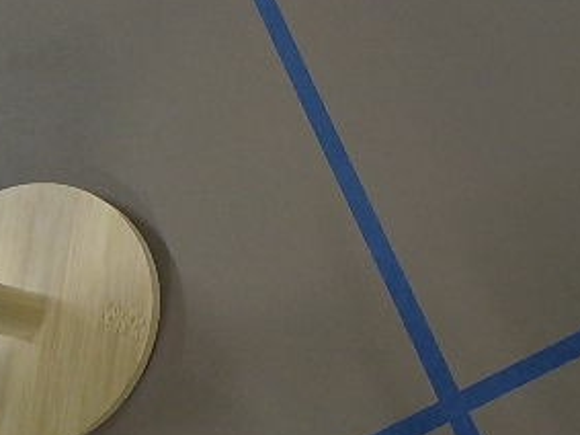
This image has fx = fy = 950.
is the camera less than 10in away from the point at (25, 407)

no

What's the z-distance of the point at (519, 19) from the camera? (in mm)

Close to 456mm.

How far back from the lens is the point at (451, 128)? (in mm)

The camera is 453mm from the point at (451, 128).

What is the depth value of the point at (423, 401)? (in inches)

Roughly 16.9in from the viewpoint.

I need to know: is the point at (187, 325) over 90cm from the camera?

no

